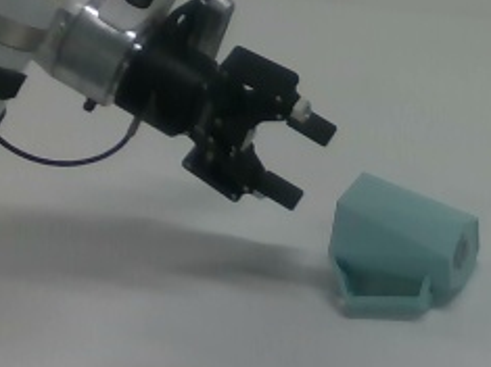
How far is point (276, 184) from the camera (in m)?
1.076
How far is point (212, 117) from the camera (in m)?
1.023
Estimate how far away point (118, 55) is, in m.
1.006
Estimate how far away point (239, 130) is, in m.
1.033
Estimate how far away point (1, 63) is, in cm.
93.7
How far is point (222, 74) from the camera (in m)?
0.995
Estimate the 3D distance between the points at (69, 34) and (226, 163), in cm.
16.6
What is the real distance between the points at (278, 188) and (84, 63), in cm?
19.3
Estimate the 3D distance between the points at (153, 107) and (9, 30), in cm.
13.7
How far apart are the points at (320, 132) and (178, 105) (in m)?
0.116
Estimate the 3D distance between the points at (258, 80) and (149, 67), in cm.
9.3
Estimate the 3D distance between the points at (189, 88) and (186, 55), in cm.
2.8
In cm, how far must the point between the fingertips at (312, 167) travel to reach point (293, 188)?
4.4
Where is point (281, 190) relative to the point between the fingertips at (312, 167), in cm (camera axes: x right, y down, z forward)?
-2.8, 2.1, 2.8
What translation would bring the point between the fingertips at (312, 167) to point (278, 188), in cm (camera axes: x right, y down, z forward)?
-3.0, 1.9, 2.9
